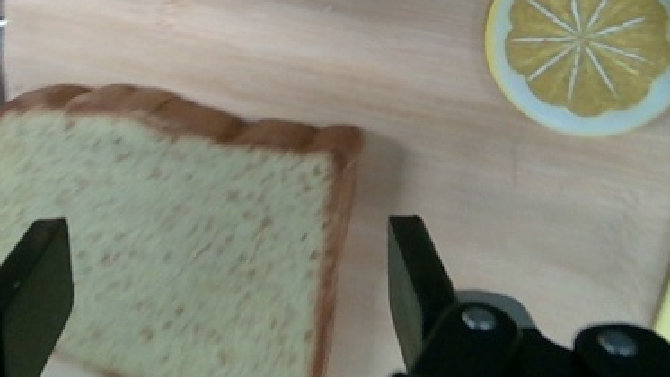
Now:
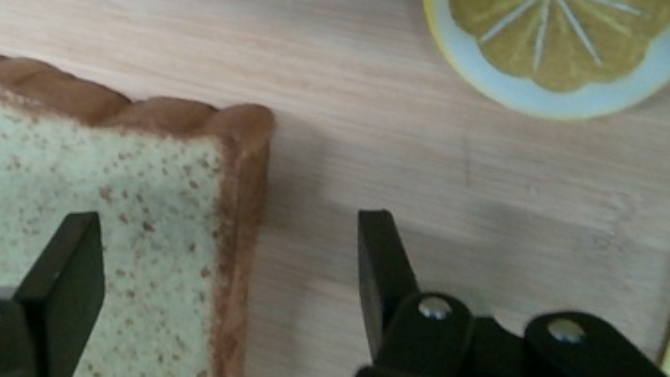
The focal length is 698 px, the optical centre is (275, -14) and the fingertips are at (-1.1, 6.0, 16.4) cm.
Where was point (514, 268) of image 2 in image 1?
[549, 246]
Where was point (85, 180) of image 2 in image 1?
[216, 186]
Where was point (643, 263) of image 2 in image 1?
[645, 240]
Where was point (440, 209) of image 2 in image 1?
[493, 202]
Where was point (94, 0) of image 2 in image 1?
[214, 43]
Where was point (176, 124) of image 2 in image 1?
[293, 142]
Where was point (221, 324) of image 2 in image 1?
[325, 295]
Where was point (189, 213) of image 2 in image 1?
[302, 211]
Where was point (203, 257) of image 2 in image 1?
[313, 244]
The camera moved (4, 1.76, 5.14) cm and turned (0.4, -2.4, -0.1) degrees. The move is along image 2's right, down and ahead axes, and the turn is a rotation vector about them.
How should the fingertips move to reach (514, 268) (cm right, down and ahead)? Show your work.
Same point in image 1: (549, 246)
Lens distortion: small
Without the rotation = (549, 246) rotated by (-0.4, 2.4, 0.1) degrees = (584, 257)
Disparity in x = 584 − 514 = 70 px
Pixels from centre = 584 − 275 = 309 px
Depth = (focal length × move right − pixels from centre × move ahead) / disparity = (698 × 4 − 309 × 5.14) / 70 = (2792 − 1588.26) / 70 = 1203.74 / 70 = 17.2 cm
Right of the camera = (x − centre x) × depth / focal length = (514 − 275) × 17.2 / 698 = 5.9 cm
Down from the camera = (y − centre y) × depth / focal length = (268 − (-14)) × 17.2 / 698 = 6.9 cm
Offset = (right, down, depth) − fingertips = (5.9, 6.9, 17.2) − (-1.1, 6.0, 16.4) = (7.0, 0.9, 0.8) cm
Would the fingertips close on that exact spot? no
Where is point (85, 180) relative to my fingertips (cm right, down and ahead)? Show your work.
Same point in image 1: (216, 186)
Lens distortion: small
Without the rotation = (216, 186) rotated by (-0.4, 2.4, 0.1) degrees = (245, 191)
Disparity in x = 245 − 85 = 160 px
Pixels from centre = 245 − 275 = -30 px
Depth = (focal length × move right − pixels from centre × move ahead) / disparity = (698 × 4 − (-30) × 5.14) / 160 = (2792 − (-154.2)) / 160 = 2946.2 / 160 = 18.4 cm
Right of the camera = (x − centre x) × depth / focal length = (85 − 275) × 18.4 / 698 = -5.0 cm
Down from the camera = (y − centre y) × depth / focal length = (180 − (-14)) × 18.4 / 698 = 5.1 cm
Offset = (right, down, depth) − fingertips = (-5.0, 5.1, 18.4) − (-1.1, 6.0, 16.4) = (-3.9, -0.9, 2.0) cm
Would the fingertips close on that exact spot? no
